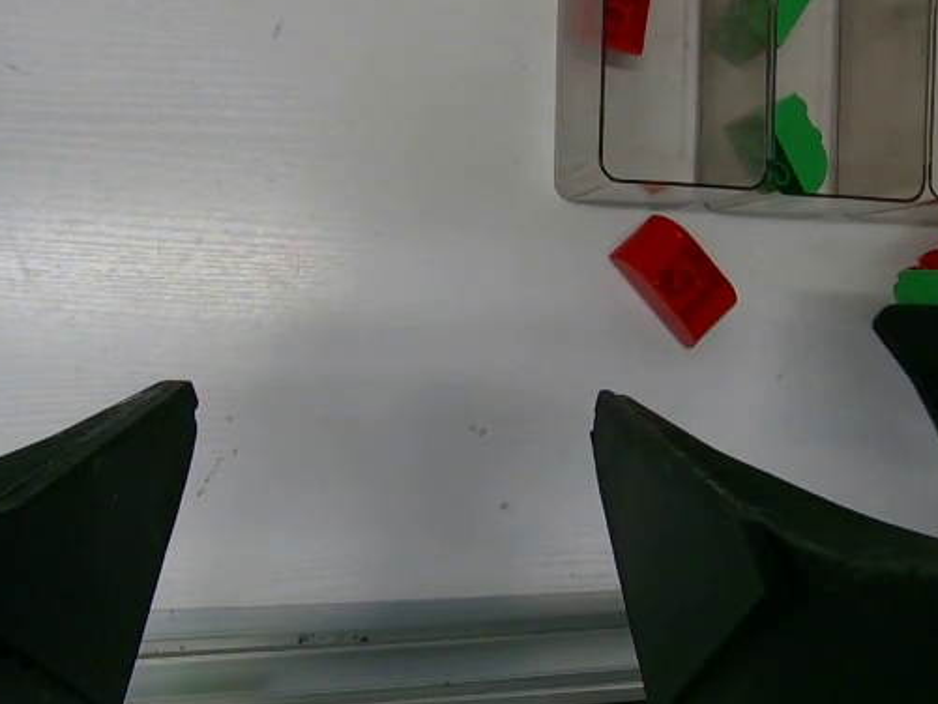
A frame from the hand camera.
Q1. Looking at this frame, how far are the fingertips from the green lego at pixel (920, 287)?
Options: 84.0 cm | 35.4 cm | 54.5 cm | 129.3 cm
A1. 35.4 cm

Q2. need to line the fingers up with the red lego at pixel (663, 259), which way, left or right?
Options: left | right
A2. right

Q3. What's the z-distance of the red lego at pixel (663, 259) from the camera?
Options: 61.5 cm | 108.2 cm | 190.3 cm | 35.0 cm
A3. 35.0 cm

